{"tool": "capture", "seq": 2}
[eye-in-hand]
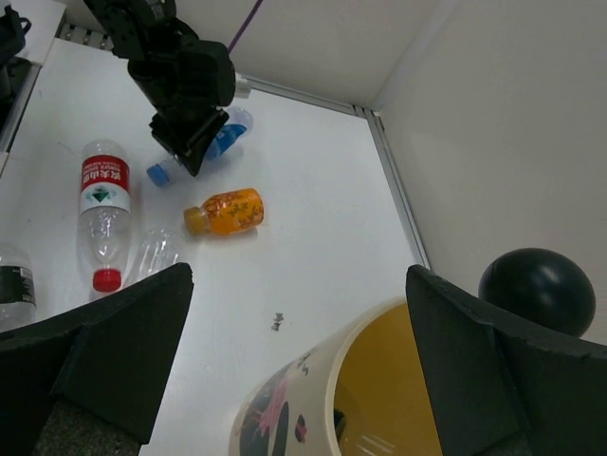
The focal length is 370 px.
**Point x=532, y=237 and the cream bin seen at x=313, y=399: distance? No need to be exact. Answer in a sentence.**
My estimate is 0.48 metres.

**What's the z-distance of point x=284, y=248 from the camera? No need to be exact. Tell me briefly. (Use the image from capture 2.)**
0.64 metres.

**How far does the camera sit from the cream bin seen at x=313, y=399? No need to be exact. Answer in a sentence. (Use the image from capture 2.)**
It's roughly 0.29 metres from the lens.

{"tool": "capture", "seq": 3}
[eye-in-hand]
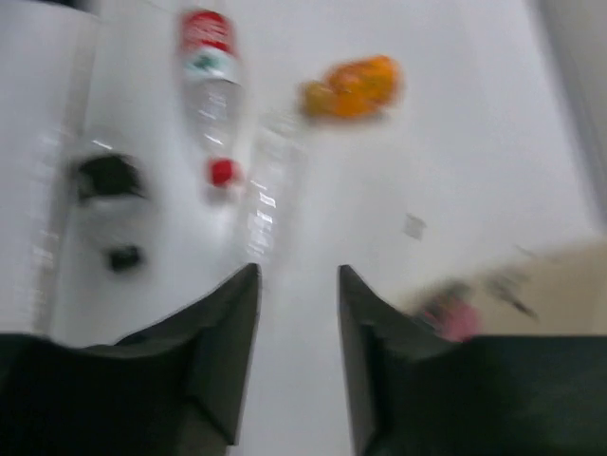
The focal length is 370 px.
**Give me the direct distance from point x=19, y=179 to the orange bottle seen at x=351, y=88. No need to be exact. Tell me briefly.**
Estimated: 0.36 metres.

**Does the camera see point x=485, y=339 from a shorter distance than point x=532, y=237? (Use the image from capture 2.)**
yes

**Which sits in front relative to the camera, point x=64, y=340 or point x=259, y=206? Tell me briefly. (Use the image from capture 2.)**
Should be point x=64, y=340.

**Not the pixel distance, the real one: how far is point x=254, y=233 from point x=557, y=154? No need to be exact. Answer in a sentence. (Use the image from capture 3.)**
The distance is about 0.49 metres.

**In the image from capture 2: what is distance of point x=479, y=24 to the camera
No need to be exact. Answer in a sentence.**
It's 0.75 metres away.

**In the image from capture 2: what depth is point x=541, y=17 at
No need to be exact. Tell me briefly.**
Roughly 0.62 metres from the viewpoint.

